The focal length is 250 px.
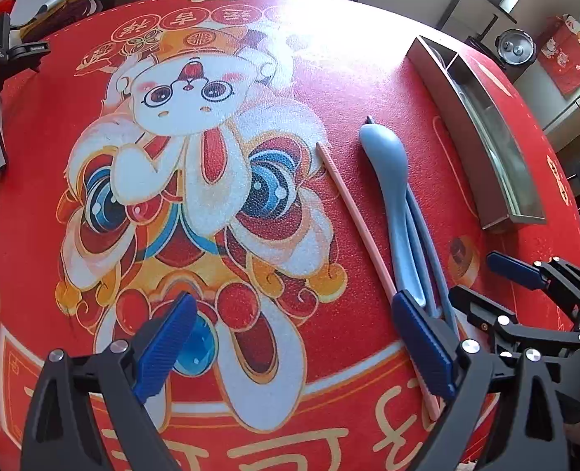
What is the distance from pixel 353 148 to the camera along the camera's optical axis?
0.624 feet

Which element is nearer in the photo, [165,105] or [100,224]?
[100,224]

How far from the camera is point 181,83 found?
7.30 inches

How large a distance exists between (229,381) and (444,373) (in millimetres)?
112

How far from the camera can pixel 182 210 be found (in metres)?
0.15

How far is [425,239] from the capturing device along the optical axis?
0.17 meters

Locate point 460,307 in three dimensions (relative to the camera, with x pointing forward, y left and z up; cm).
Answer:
(14.6, -12.1, -5.3)

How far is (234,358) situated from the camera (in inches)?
5.13

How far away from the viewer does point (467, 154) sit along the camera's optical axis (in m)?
0.20

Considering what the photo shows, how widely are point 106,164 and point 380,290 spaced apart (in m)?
0.22

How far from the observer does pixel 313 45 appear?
23.5 centimetres

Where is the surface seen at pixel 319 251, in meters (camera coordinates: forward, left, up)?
(0.159, -0.019, -0.010)

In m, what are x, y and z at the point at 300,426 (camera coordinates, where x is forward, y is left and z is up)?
(0.122, -0.006, -0.116)

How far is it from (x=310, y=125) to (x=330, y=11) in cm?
29.1

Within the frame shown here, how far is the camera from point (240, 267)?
0.15 meters

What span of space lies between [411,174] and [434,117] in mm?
105

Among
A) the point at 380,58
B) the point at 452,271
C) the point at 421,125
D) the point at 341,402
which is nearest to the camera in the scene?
the point at 341,402

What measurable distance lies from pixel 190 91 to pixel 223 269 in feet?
0.52

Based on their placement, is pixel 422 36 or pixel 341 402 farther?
pixel 422 36

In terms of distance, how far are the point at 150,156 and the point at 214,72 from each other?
4.18 inches

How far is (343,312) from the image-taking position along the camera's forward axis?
14.9 centimetres

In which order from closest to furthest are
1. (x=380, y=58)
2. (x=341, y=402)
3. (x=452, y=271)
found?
(x=341, y=402), (x=452, y=271), (x=380, y=58)

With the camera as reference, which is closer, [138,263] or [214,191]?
[138,263]
